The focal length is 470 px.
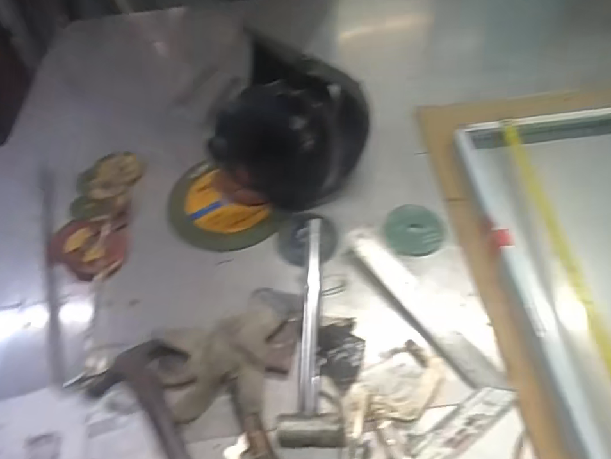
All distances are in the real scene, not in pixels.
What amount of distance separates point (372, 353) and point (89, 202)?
0.527 metres

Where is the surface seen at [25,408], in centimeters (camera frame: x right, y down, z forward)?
(-35.3, 22.6, 59.5)

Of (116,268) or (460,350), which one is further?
(116,268)

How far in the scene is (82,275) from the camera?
702 millimetres

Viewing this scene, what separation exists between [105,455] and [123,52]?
1.120 metres

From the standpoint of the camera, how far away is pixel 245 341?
598 millimetres

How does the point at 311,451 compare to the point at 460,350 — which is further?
the point at 311,451

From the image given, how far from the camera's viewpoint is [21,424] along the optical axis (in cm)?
58.8

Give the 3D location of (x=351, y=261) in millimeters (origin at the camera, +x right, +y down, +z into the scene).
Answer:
(68, 47, 701)

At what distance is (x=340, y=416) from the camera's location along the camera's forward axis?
0.541m

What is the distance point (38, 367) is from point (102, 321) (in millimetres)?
102

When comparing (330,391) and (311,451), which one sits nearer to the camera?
(330,391)

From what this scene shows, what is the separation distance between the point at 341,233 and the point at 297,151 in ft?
0.545

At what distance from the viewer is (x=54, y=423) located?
586mm

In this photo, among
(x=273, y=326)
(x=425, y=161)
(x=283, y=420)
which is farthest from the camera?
(x=425, y=161)

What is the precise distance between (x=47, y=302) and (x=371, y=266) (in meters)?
0.473

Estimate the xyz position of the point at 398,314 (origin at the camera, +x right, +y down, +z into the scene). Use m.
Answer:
(0.129, 0.117, 0.652)

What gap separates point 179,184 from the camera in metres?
0.795

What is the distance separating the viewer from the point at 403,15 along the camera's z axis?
5.228 feet

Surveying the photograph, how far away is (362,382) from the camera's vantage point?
0.587 m

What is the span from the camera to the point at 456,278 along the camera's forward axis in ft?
2.173

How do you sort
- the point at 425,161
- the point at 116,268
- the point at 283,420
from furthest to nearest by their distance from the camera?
the point at 425,161 → the point at 116,268 → the point at 283,420

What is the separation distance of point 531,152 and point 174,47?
1080mm
